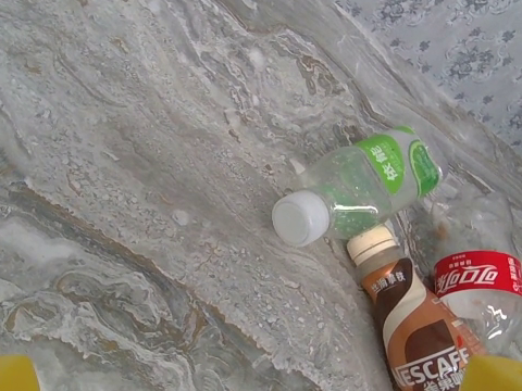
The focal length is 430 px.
Input: Someone behind the camera has a finger on the red label at 477,268. Should I tell them to slide it left or right to reach the green label at 383,151?
Output: left
Input: If the green label at 383,151's image x-coordinate (increasing rightward) were mistakenly reported using the red label at 477,268's, would the value be too large or too small?
Output: too large
